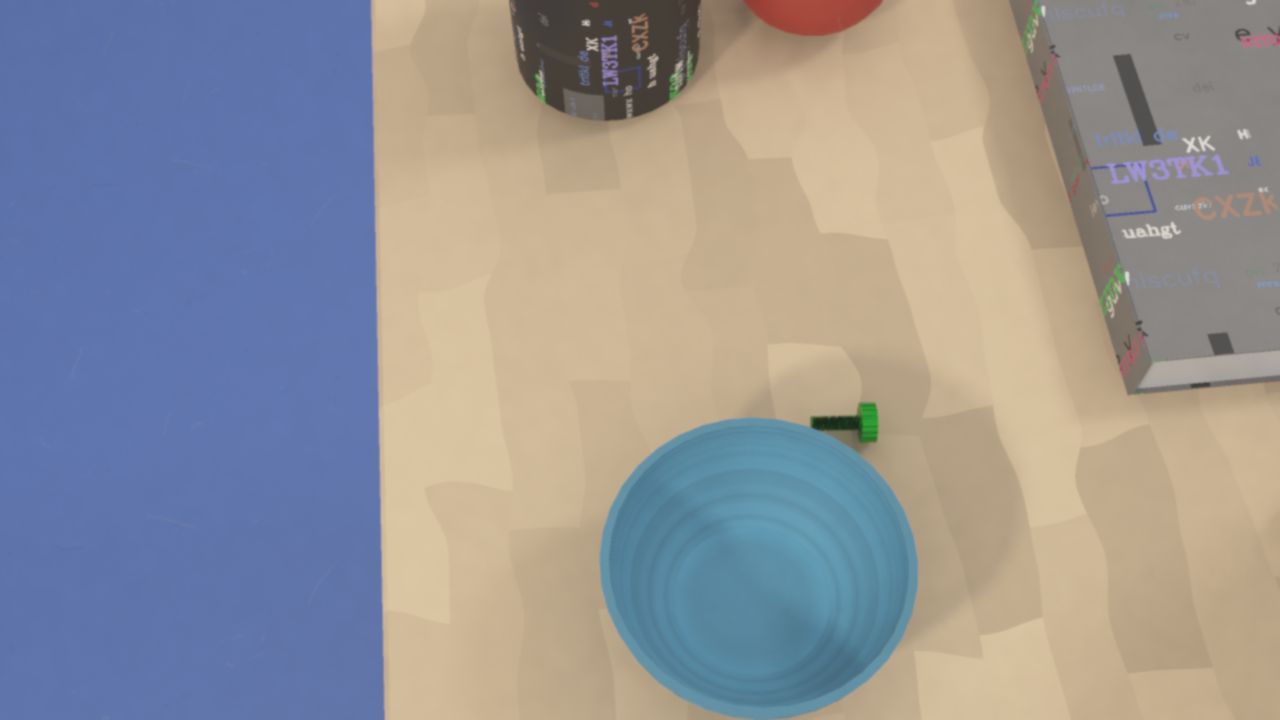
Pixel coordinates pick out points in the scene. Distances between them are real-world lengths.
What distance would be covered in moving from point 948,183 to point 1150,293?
0.312 ft

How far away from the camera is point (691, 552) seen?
1.613ft

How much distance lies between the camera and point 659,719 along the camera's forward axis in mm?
468

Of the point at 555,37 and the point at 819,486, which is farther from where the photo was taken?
the point at 555,37

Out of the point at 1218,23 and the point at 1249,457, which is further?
the point at 1218,23

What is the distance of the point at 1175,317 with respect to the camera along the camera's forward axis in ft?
1.674

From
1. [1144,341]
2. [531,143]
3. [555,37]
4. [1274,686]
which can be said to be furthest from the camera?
[531,143]

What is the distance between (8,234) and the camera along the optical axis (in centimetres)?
134.6

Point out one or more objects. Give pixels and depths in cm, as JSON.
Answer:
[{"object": "bolt", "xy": [856, 422], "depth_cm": 51.0}]

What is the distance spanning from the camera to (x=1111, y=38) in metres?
0.574

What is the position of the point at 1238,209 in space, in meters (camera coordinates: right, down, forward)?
(0.223, -0.056, 0.533)

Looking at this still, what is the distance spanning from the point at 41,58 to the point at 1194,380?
50.05 inches

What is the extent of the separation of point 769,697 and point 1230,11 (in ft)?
1.121

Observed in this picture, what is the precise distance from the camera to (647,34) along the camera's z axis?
54.2 cm

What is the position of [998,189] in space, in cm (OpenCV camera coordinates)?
(14.3, -6.8, 57.0)

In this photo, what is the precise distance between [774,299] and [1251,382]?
177mm

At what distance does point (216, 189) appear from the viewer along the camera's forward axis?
136.9 centimetres

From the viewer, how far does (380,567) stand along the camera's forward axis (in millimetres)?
1180
